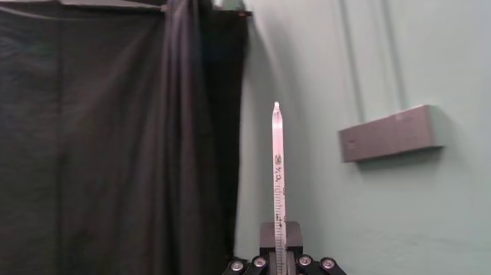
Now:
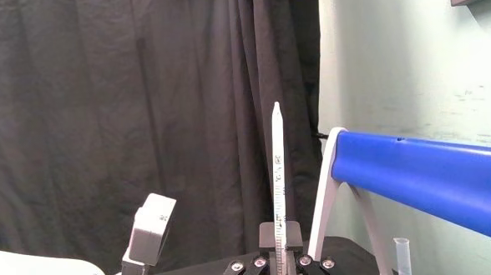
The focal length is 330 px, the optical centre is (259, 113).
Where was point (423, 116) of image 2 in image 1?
[326, 250]
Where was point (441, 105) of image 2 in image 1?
[339, 242]
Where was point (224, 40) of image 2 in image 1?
[149, 163]
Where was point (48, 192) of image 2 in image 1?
out of view
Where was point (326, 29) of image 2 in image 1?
[245, 155]
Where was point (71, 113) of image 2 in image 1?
out of view
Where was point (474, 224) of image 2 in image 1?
out of view
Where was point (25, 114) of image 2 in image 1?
out of view
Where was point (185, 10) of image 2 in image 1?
[114, 131]
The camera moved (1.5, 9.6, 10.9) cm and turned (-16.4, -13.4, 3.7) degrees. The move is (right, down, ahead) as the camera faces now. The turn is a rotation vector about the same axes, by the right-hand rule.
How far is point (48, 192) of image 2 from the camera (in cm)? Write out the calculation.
Same point in image 1: out of view, so can't triangulate
Estimated depth ~ 112.0 cm
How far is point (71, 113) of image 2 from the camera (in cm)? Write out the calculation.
Same point in image 1: out of view, so can't triangulate
Estimated depth ~ 112.0 cm
